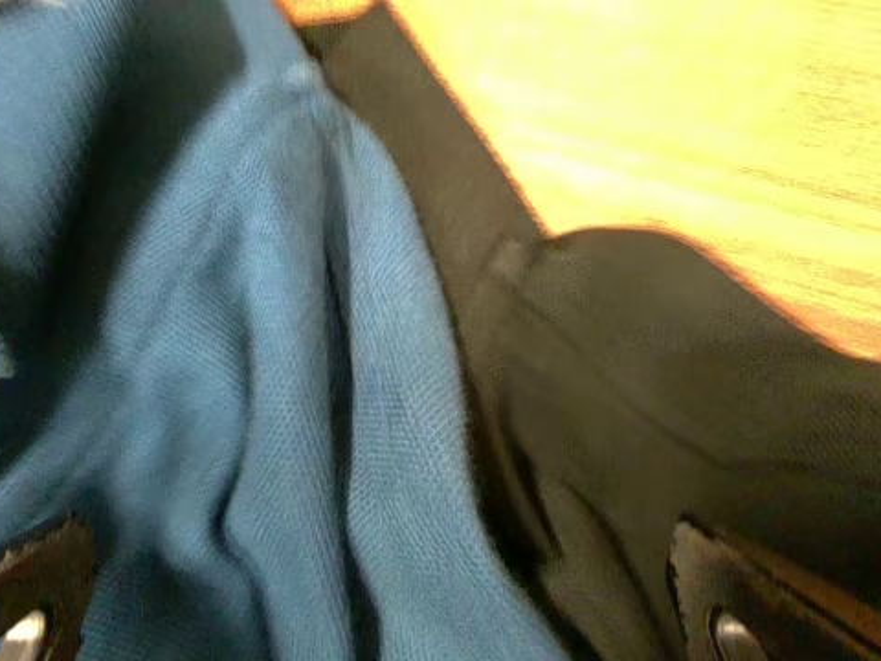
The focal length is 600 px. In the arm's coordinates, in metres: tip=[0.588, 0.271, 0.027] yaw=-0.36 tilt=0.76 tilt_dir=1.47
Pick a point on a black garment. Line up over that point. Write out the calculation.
Black garment: pixel (665, 404)
Spot straight below the gripper: (401, 537)
Gap right in the image ≈ 0.050 m
Gap up in the image ≈ 0.025 m
Image right, in the arm's axes = (cos(yaw), sin(yaw)) = (cos(-0.36), sin(-0.36)) = (0.936, -0.352)
Image up, in the arm's axes = (-sin(yaw), cos(yaw)) = (0.352, 0.936)
Move = gap right × image right + gap up × image up = 0.050 × (0.936, -0.352) + 0.025 × (0.352, 0.936) = (0.056, 0.006) m
New position = tip + move = (0.588, 0.271) + (0.056, 0.006) = (0.644, 0.277) m
Distance to move = √(0.056² + 0.006²) = 0.056 m
Lined up before moving (within 0.02 m)? 0.056 ≥ 0.02, so no
